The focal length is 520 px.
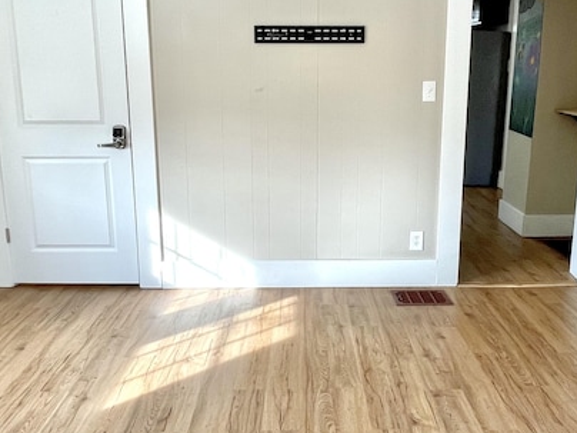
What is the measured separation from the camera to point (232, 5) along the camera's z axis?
9.78ft

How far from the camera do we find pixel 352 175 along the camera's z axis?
3.23 m

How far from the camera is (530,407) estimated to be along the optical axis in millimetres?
2191

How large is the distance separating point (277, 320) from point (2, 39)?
2.30 meters

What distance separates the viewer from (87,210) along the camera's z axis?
3.33 metres

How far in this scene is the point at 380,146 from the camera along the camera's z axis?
319cm

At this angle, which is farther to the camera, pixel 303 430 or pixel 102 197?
pixel 102 197

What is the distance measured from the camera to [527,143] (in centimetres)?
421

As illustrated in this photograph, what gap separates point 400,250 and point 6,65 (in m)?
2.66

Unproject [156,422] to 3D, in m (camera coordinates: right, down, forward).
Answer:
(-0.52, 0.81, 2.17)

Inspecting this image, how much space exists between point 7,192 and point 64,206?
36cm

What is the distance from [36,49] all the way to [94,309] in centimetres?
158

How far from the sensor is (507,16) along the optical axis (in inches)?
221

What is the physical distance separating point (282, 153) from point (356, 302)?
1014 millimetres

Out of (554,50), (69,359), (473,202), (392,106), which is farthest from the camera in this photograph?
(473,202)

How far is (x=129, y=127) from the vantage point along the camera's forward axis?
3.17m

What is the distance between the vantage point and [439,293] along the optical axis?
3.29 meters

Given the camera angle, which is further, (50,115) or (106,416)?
(50,115)

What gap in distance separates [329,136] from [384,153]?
36cm

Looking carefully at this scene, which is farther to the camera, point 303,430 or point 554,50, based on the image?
point 554,50

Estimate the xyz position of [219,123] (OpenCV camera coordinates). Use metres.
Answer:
(-0.42, -0.57, 3.16)

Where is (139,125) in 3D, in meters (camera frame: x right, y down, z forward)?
(-0.90, -0.56, 3.15)

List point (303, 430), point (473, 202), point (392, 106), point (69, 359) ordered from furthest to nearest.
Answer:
point (473, 202) → point (392, 106) → point (69, 359) → point (303, 430)
